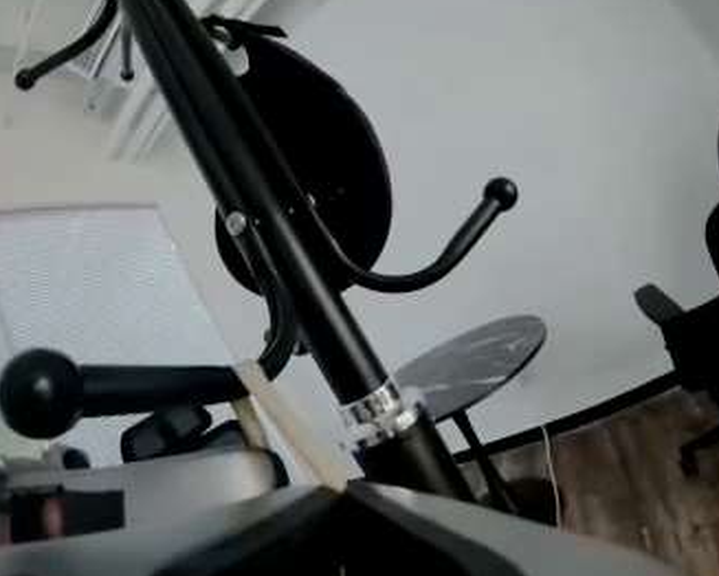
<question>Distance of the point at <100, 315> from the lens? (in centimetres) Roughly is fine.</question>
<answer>Roughly 139 centimetres.</answer>
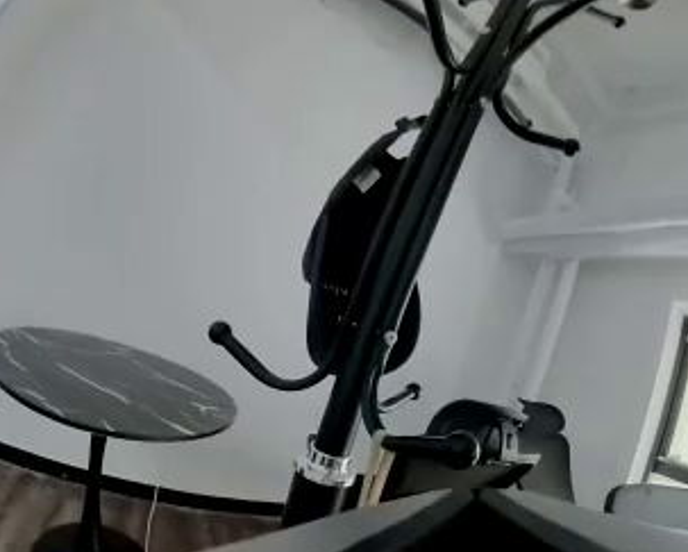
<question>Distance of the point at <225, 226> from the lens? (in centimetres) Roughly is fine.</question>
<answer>Roughly 161 centimetres.</answer>
